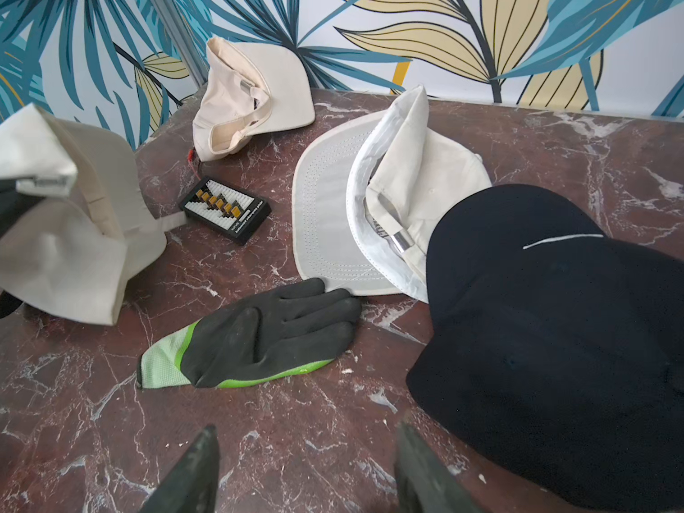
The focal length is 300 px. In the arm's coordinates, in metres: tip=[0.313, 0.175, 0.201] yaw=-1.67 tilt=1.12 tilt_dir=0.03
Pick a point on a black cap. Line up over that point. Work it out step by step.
Black cap: pixel (558, 328)
Going straight down, the gripper lands at: (363, 481)
Gap right in the picture ≈ 0.121 m
Gap up in the picture ≈ 0.057 m
Picture right, in the arm's axes = (cos(yaw), sin(yaw)) = (cos(-1.67), sin(-1.67)) = (-0.099, -0.995)
Picture up, in the arm's axes = (-sin(yaw), cos(yaw)) = (0.995, -0.099)
Move = gap right × picture right + gap up × picture up = 0.121 × (-0.099, -0.995) + 0.057 × (0.995, -0.099) = (0.045, -0.126) m
Goal = tip + move = (0.313, 0.175) + (0.045, -0.126) = (0.358, 0.049) m
Length of the move = √(0.045² + (-0.126)²) = 0.134 m
Lined up before moving (within 0.02 m)? 0.134 ≥ 0.02, so no
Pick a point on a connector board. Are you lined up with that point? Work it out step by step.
Connector board: pixel (225, 210)
Going straight down, the gripper lands at: (363, 481)
Gap right in the picture ≈ -0.165 m
Gap up in the picture ≈ 0.305 m
Picture right, in the arm's axes = (cos(yaw), sin(yaw)) = (cos(-1.67), sin(-1.67)) = (-0.099, -0.995)
Picture up, in the arm's axes = (-sin(yaw), cos(yaw)) = (0.995, -0.099)
Move = gap right × picture right + gap up × picture up = -0.165 × (-0.099, -0.995) + 0.305 × (0.995, -0.099) = (0.320, 0.134) m
Goal = tip + move = (0.313, 0.175) + (0.320, 0.134) = (0.633, 0.309) m
Length of the move = √(0.320² + 0.134²) = 0.347 m
Lined up (within 0.02 m)? 0.347 ≥ 0.02, so no
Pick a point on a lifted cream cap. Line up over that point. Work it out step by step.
Lifted cream cap: pixel (67, 243)
Going straight down, the gripper lands at: (363, 481)
Gap right in the picture ≈ -0.283 m
Gap up in the picture ≈ 0.193 m
Picture right, in the arm's axes = (cos(yaw), sin(yaw)) = (cos(-1.67), sin(-1.67)) = (-0.099, -0.995)
Picture up, in the arm's axes = (-sin(yaw), cos(yaw)) = (0.995, -0.099)
Move = gap right × picture right + gap up × picture up = -0.283 × (-0.099, -0.995) + 0.193 × (0.995, -0.099) = (0.220, 0.262) m
Goal = tip + move = (0.313, 0.175) + (0.220, 0.262) = (0.533, 0.437) m
Length of the move = √(0.220² + 0.262²) = 0.342 m
Lined up before moving (within 0.02 m)? 0.342 ≥ 0.02, so no
